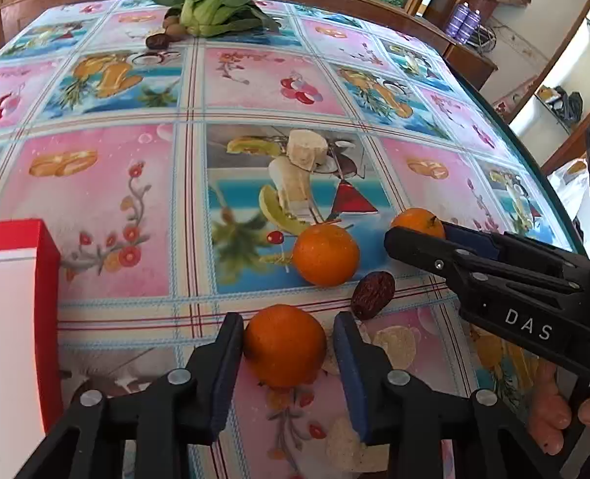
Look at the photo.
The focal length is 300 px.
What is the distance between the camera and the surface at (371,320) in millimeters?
148
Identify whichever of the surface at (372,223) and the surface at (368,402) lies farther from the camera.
surface at (372,223)
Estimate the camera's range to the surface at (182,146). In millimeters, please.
174
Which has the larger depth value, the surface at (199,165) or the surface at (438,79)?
surface at (438,79)
